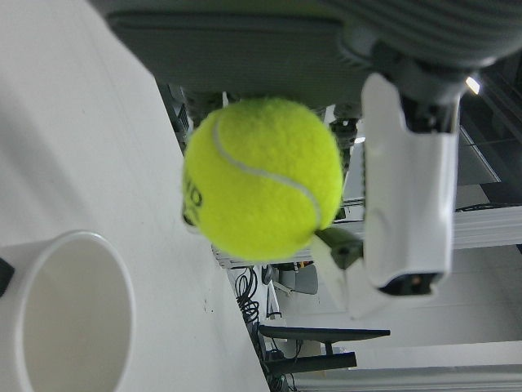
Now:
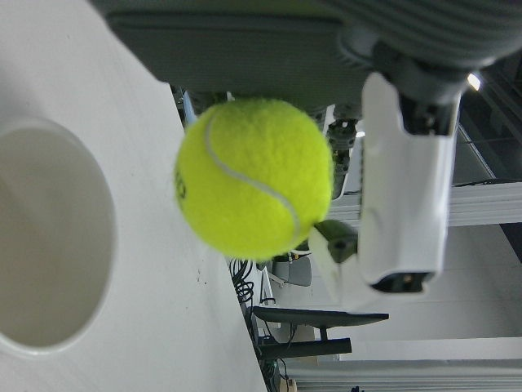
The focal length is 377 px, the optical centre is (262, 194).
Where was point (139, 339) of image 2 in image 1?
[152, 375]
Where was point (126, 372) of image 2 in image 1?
out of view
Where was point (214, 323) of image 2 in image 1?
[221, 348]
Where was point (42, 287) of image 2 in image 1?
[72, 357]
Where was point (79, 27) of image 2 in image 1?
[92, 98]
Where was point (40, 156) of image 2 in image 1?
[70, 251]
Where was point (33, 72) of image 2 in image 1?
[54, 151]
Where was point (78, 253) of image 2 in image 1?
[102, 325]
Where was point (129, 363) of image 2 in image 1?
out of view
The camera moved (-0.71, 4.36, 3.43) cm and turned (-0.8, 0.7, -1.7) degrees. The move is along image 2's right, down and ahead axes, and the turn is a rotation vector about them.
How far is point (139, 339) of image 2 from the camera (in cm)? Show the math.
Match in image 1: (152, 375)
Lens distortion: small
With the camera's turn undone = (152, 375) rotated by (0.8, -0.7, 1.7) degrees = (142, 366)
Shift in y = 366 - 339 = 27 px
Pixels from centre = 366 - 194 = 172 px
Depth = (focal length * move down - pixels from centre * move ahead) / shift = (377 * 4.36 - 172 * 3.43) / 27 = (1643.72 - 589.96) / 27 = 1053.76 / 27 = 39.0 cm
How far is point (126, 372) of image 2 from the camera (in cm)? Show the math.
Match in image 1: out of view, so can't triangulate
Depth by eye ~ 36.2 cm
